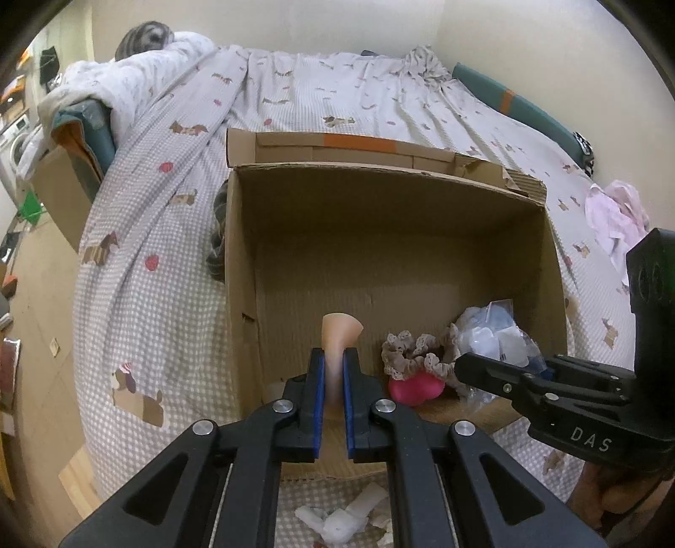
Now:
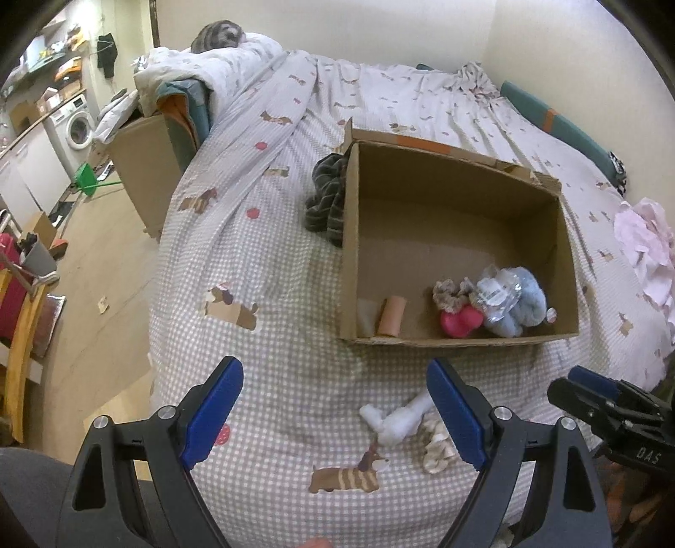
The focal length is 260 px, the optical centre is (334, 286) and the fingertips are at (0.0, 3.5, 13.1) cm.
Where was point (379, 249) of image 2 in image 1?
[298, 307]
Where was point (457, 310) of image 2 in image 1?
[408, 377]
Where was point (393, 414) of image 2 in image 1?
[335, 516]
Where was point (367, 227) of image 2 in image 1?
[282, 275]
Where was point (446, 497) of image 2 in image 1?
out of view
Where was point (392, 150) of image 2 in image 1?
[294, 171]
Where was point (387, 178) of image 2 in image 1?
[298, 205]
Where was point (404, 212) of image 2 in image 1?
[332, 246]
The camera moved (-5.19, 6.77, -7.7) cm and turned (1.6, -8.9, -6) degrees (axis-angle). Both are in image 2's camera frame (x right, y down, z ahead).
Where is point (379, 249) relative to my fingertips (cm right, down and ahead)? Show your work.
Match in image 1: (298, 307)
Lens distortion: small
With the camera's turn undone = (298, 307) rotated by (-1.6, 8.9, 6) degrees = (336, 312)
Parallax in y = 312 - 249 = 63 px
Pixels from centre = 312 - 286 = 26 px
Depth = (focal length * move down - pixels from centre * move ahead) / parallax = (260 * 6.77 - 26 * (-7.7)) / 63 = (1760.2 - (-200.2)) / 63 = 1960.4 / 63 = 31.1 cm
Right of the camera = (x - centre x) * depth / focal length = (379 - 334) * 31.1 / 260 = 5.4 cm
Down from the camera = (y - centre y) * depth / focal length = (249 - 286) * 31.1 / 260 = -4.4 cm
Offset = (right, down, depth) - fingertips = (5.4, -4.4, 31.1) - (0.0, 3.5, 13.1) = (5.4, -7.9, 18.0) cm
Between the fingers? no
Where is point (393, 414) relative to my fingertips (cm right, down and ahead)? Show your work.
Match in image 1: (335, 516)
Lens distortion: too large to triangulate
Depth ≈ 21.1 cm
Right of the camera ≈ 5.3 cm
Down from the camera ≈ 11.6 cm
Offset = (right, down, depth) - fingertips = (5.3, 11.6, 21.1) - (0.0, 3.5, 13.1) = (5.3, 8.1, 8.0) cm
Between the fingers? no
